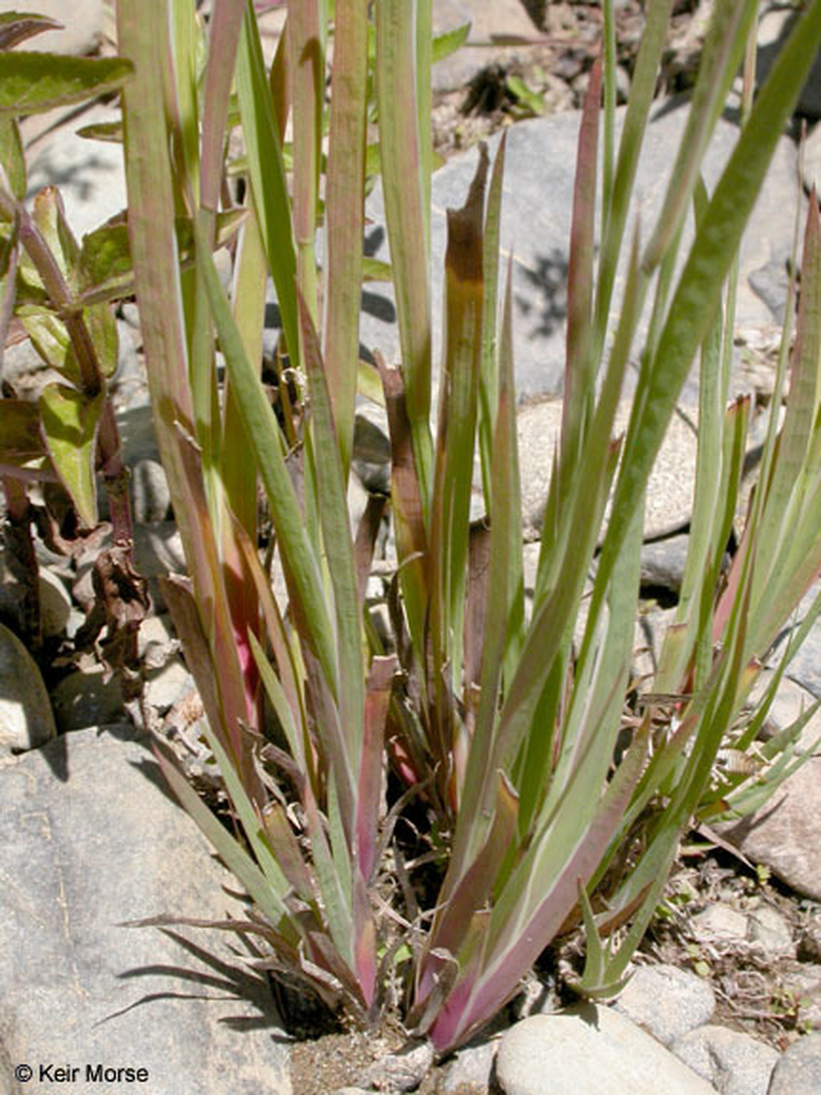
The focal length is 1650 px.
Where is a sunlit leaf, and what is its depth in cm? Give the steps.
Pixel: (73, 443)
Edges: (63, 384), (88, 527)
Span in pixels = √((88 - 63)² + (527 - 384)²) = 145 px
Actual span ≈ 4.3 cm
Depth = focal length · actual span / span in pixels = 1650 · 4.3 / 145 = 48.9 cm
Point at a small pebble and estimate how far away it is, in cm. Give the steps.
Pixel: (666, 1000)
Edges: (620, 995), (713, 1008)
Span in pixels = √((713 - 620)² + (1008 - 995)²) = 94 px
Actual span ≈ 3.1 cm
Depth = focal length · actual span / span in pixels = 1650 · 3.1 / 94 = 54.4 cm
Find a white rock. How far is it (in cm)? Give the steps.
Pixel: (660, 478)
Edges: (519, 451), (692, 483)
Span in pixels = √((692 - 519)² + (483 - 451)²) = 176 px
Actual span ≈ 7.7 cm
Depth = focal length · actual span / span in pixels = 1650 · 7.7 / 176 = 72.2 cm
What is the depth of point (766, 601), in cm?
50.8
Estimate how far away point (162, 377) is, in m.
0.437
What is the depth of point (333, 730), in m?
0.454
